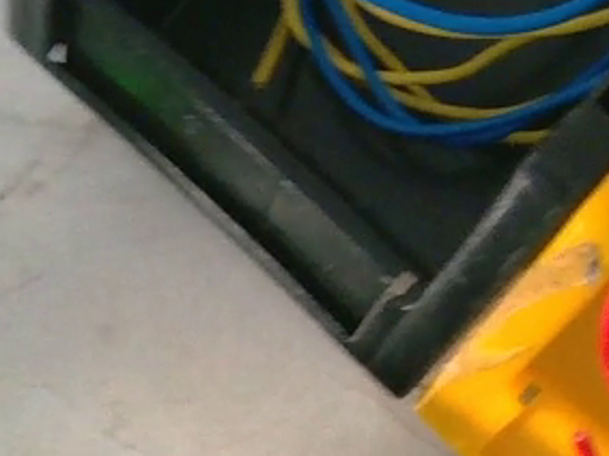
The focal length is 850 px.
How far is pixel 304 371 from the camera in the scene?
199mm

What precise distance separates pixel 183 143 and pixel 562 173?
0.082m

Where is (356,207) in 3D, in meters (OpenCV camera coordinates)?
(0.012, -0.004, 0.193)

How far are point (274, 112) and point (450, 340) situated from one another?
0.078 meters

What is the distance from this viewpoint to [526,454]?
150 millimetres

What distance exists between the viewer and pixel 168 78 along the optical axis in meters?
0.169

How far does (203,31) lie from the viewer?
21.3 cm

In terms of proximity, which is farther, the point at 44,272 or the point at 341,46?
the point at 44,272

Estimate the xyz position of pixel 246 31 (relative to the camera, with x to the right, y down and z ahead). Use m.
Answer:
(-0.014, -0.047, 0.209)

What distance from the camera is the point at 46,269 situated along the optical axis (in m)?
0.215

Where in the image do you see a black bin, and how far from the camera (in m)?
(209, 153), 0.171 m

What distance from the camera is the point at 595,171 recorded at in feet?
0.393

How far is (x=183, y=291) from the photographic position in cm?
20.8

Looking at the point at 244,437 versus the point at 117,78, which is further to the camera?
the point at 244,437

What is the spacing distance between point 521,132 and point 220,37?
7.7cm

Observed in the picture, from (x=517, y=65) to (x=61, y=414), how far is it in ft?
0.450

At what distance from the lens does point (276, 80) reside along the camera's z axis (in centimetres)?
20.2

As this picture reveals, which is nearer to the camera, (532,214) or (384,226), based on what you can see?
(532,214)
